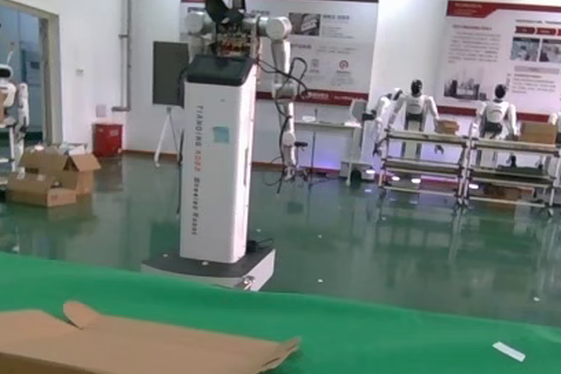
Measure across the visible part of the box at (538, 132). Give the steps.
Actual size ≈ 38.2 cm
Edges: (519, 131), (556, 134)
Size in the image = √((556 - 519)² + (134 - 131)²) = 37 px
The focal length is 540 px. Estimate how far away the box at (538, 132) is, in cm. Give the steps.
Distance = focal length · actual size / size in the image = 540 · 38.2 / 37 = 557.5 cm
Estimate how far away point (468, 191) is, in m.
6.09
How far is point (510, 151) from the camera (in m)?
5.89
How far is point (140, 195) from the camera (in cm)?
530.7
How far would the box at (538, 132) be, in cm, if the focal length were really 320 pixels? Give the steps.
Distance = focal length · actual size / size in the image = 320 · 38.2 / 37 = 330.4 cm
